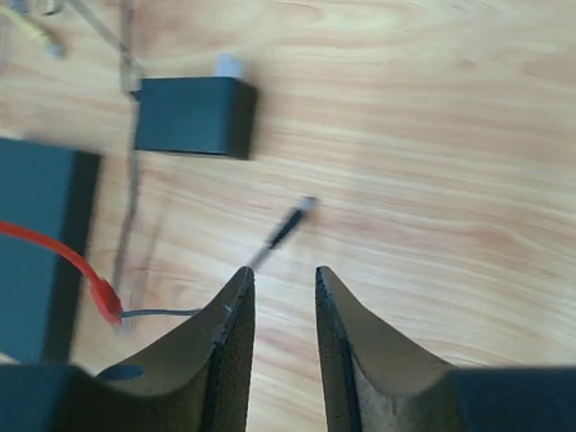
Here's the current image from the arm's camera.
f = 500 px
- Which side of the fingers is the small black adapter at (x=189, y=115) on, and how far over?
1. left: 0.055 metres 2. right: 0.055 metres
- 1
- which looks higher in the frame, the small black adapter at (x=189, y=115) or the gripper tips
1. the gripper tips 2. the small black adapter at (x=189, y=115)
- 2
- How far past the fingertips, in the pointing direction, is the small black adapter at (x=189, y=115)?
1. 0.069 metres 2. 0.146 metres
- 2
